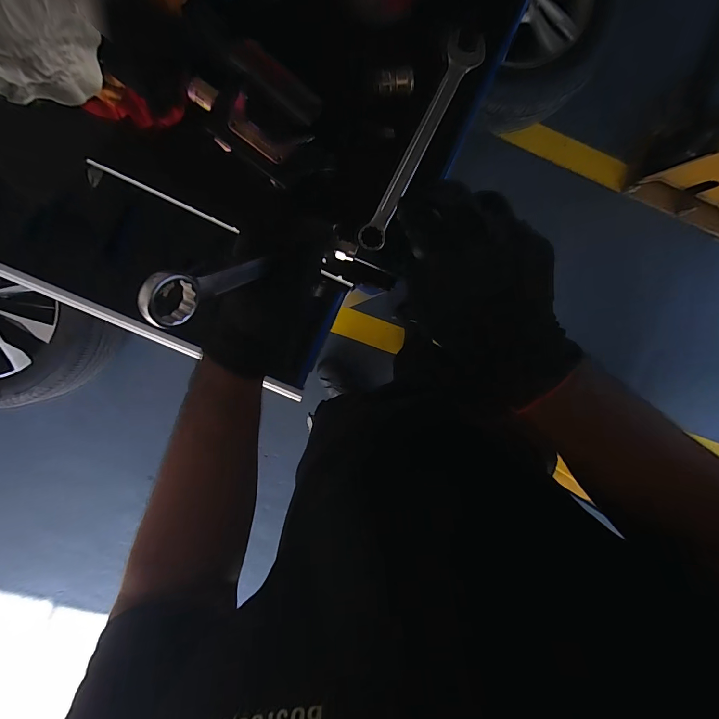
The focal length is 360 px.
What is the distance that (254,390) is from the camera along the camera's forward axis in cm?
30.9

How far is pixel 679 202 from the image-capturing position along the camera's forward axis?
137.1 centimetres

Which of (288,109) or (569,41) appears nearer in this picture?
(288,109)

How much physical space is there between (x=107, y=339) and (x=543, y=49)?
164.7cm

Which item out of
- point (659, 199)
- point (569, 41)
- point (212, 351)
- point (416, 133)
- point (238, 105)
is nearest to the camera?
point (212, 351)

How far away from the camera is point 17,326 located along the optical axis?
1.065 meters

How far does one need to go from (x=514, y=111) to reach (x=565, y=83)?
169 mm

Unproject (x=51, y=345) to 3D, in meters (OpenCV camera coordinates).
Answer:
(-0.933, -0.043, 1.079)

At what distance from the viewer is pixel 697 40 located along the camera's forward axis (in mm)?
1254

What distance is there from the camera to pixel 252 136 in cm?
31.4

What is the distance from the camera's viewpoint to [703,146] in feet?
3.743

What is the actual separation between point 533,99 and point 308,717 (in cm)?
152.1

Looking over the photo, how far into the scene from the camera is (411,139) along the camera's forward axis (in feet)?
1.131

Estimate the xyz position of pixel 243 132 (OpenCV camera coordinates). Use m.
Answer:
(-0.102, -0.200, 0.313)

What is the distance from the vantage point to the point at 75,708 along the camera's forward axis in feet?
0.733

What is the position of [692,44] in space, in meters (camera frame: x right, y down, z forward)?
(1.166, -1.101, 1.248)

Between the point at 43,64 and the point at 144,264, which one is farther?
the point at 144,264

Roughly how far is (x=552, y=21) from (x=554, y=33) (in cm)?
3.5

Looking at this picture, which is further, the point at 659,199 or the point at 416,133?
the point at 659,199

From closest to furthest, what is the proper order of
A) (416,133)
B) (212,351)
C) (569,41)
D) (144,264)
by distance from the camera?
(212,351)
(416,133)
(144,264)
(569,41)

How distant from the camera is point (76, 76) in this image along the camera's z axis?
310mm

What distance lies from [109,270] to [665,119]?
1.813 metres

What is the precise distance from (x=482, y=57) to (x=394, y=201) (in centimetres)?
16.0
